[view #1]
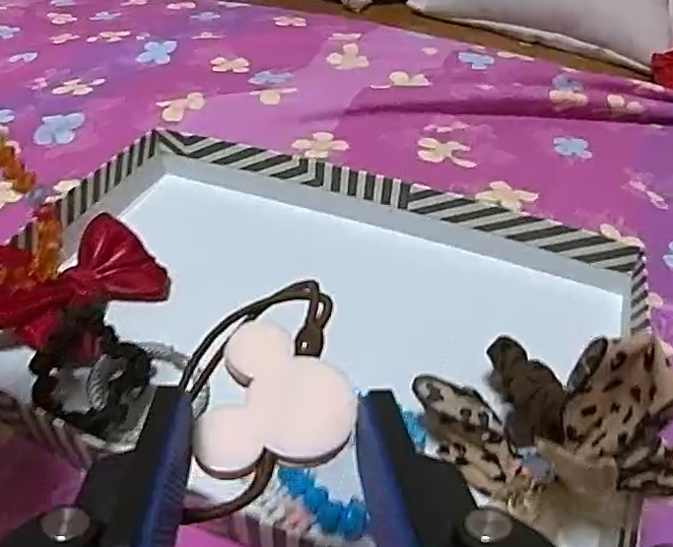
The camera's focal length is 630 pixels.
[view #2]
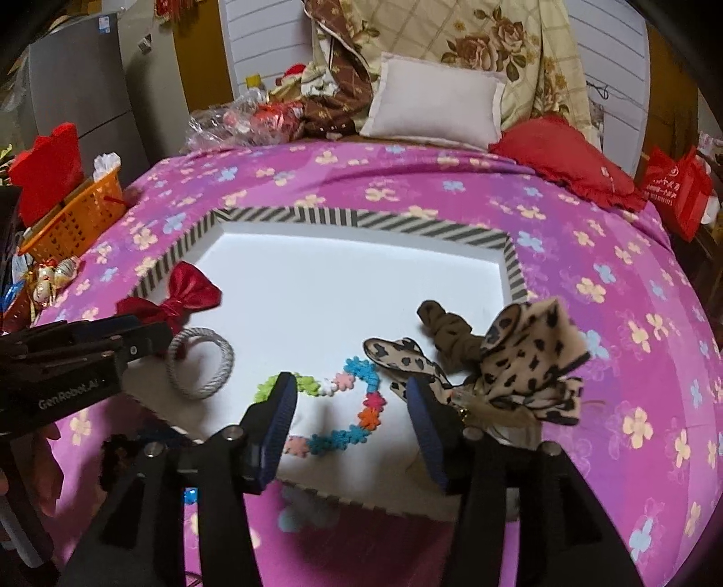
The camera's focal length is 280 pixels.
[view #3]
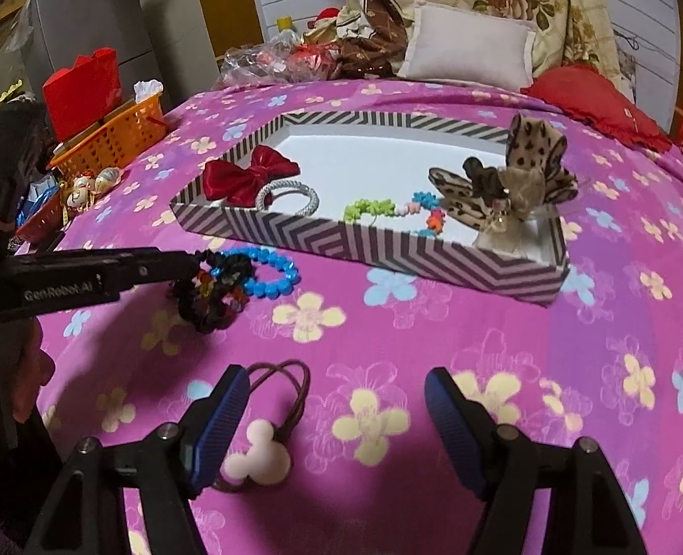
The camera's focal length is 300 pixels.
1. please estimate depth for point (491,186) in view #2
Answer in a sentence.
The depth of point (491,186) in view #2 is 37.0 centimetres.
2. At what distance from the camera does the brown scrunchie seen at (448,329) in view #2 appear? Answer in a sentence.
The image puts the brown scrunchie seen at (448,329) in view #2 at a depth of 15.4 centimetres.
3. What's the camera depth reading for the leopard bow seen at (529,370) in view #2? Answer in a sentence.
In camera coordinates, the leopard bow seen at (529,370) in view #2 has a depth of 9.6 centimetres.
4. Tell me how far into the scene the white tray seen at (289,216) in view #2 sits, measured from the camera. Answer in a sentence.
From where the picture was taken, the white tray seen at (289,216) in view #2 is about 27.4 centimetres away.
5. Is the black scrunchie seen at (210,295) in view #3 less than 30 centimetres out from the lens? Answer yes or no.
Yes.
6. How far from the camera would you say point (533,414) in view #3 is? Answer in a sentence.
Point (533,414) in view #3 lies at roughly 12.5 centimetres from the camera.
